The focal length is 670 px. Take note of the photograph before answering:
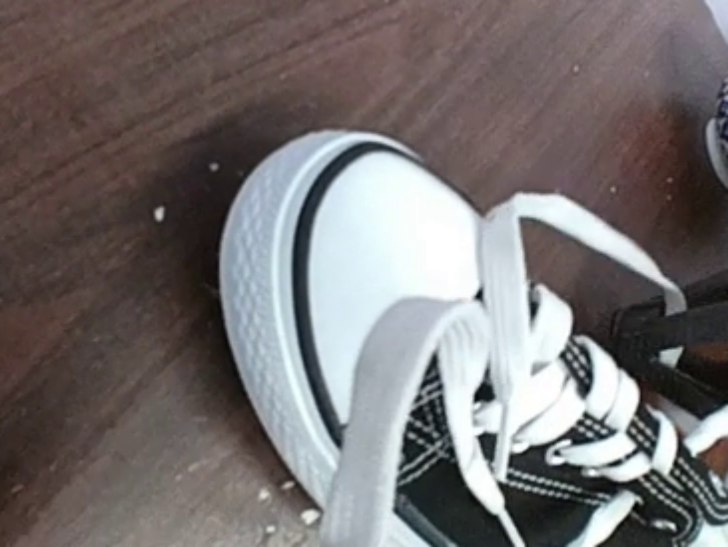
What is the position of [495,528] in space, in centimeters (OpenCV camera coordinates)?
(3.6, 7.0, 17.4)

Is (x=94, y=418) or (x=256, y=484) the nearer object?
(x=94, y=418)

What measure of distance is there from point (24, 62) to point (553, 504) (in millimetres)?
187

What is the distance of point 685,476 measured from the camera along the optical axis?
180 millimetres

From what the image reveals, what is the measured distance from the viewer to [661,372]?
23.8 cm

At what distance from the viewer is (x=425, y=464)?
16.3 cm

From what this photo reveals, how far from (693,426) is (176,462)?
0.18 meters

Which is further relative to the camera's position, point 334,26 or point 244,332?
point 334,26

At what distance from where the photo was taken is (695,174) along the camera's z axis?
14.02 inches

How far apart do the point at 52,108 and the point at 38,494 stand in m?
0.10

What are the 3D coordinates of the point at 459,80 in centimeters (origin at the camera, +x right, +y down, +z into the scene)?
(3.7, -7.3, 24.8)

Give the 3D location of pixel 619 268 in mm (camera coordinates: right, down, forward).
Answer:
(114, -2, 286)

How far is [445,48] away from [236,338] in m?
0.15

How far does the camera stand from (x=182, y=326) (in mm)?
167

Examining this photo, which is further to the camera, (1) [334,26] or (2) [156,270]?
(1) [334,26]

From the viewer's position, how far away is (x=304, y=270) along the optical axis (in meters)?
0.15

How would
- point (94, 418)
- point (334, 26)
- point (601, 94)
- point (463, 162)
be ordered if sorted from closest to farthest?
point (94, 418) < point (334, 26) < point (463, 162) < point (601, 94)

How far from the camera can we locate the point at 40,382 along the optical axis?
5.64 inches

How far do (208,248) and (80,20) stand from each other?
0.07 metres

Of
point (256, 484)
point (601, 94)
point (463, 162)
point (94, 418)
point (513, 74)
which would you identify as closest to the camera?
point (94, 418)

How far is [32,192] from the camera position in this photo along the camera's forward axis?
15.0 cm

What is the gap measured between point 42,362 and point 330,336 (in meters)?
0.07

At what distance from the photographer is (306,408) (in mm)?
151
